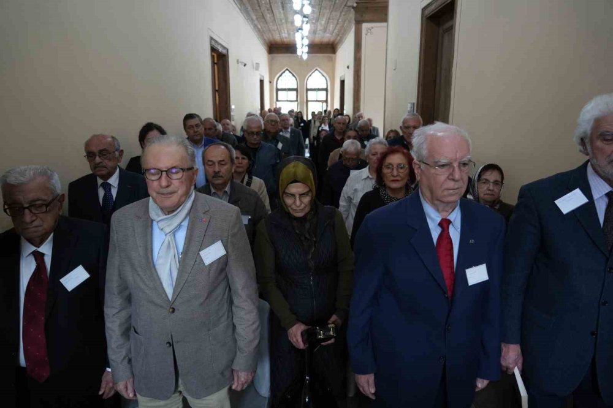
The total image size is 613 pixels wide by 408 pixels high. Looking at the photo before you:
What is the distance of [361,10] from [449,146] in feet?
36.4

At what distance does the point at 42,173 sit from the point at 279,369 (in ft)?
5.24

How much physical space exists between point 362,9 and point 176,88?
7.61 m

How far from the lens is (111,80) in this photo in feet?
12.4

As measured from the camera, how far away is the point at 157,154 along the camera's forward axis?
1.60 meters

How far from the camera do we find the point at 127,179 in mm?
2832

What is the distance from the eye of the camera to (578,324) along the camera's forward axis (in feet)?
5.21

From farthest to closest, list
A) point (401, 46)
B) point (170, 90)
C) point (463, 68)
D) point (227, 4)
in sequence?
point (227, 4), point (401, 46), point (170, 90), point (463, 68)

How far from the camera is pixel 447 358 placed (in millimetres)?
1599

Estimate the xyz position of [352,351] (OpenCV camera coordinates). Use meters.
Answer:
(0.21, 0.67, 1.73)

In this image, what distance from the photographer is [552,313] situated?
165 cm

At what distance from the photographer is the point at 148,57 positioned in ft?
15.2

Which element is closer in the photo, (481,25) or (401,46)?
(481,25)

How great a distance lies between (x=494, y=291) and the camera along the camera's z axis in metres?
1.64

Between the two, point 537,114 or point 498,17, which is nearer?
point 537,114

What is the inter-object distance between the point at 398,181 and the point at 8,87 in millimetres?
2708

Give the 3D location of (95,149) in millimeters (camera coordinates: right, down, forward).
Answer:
(-1551, -403, 2781)

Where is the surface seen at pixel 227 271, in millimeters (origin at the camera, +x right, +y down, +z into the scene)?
(-366, 309, 1744)

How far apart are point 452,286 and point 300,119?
1361cm

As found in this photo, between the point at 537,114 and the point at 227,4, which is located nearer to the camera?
the point at 537,114

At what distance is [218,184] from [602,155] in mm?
2302

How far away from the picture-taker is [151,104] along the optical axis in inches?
188

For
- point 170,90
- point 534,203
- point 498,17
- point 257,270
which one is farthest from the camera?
point 170,90
